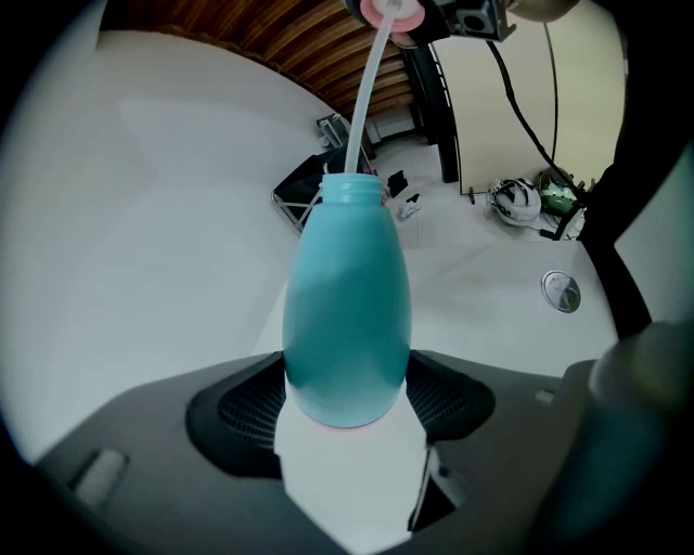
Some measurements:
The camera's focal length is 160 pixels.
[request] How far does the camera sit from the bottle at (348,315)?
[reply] 5.9 centimeters
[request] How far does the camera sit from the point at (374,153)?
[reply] 299.9 centimeters
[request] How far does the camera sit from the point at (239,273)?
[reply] 88.9 centimeters
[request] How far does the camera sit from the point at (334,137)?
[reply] 151.3 centimeters
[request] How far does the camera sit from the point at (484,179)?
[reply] 105.4 centimeters
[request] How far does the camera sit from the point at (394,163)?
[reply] 233.7 centimeters
